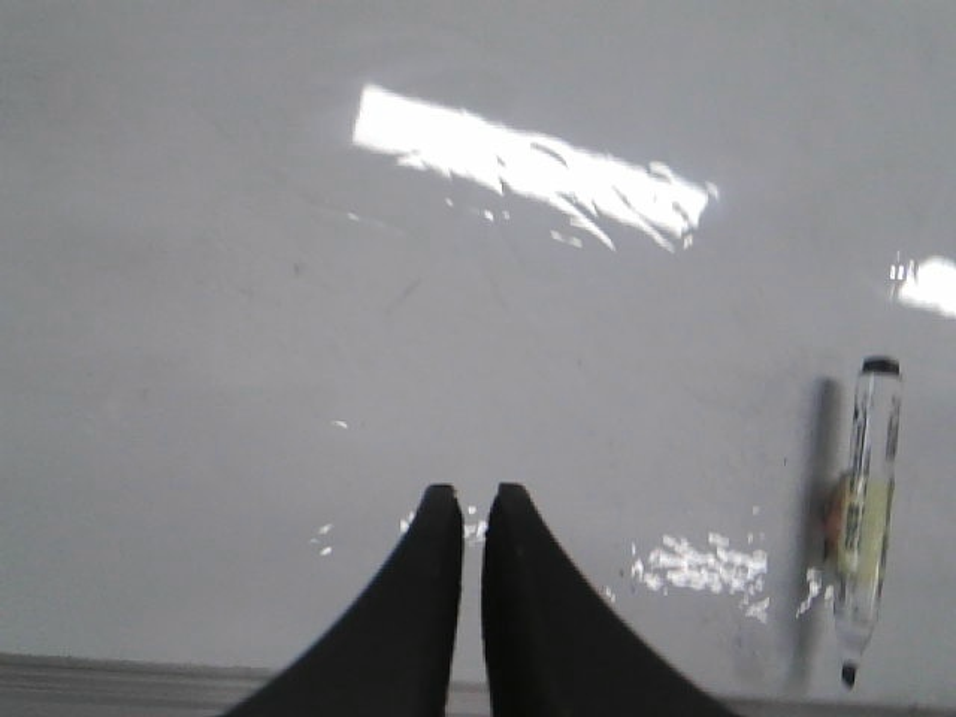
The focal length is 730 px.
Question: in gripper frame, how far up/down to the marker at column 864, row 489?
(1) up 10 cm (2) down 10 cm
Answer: (2)

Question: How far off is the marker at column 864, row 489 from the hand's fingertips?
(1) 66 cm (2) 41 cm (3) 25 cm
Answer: (3)

